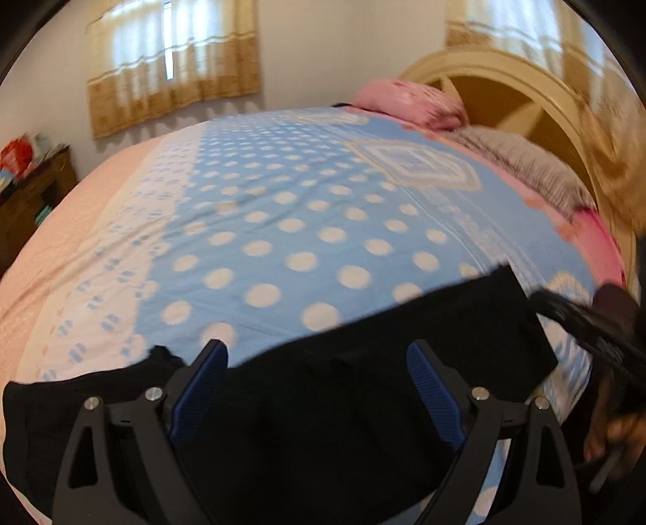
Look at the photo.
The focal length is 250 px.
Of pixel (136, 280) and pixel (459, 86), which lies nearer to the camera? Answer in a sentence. Pixel (136, 280) is closest.
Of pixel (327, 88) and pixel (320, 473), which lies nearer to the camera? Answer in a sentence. Pixel (320, 473) is closest.
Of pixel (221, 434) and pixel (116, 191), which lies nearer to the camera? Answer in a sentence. Pixel (221, 434) is closest.
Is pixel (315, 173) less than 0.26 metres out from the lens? No
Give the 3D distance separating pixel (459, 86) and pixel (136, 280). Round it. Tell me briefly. Around 1.63 metres, point to point.
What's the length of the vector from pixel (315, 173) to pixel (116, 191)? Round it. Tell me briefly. roughly 0.52 metres
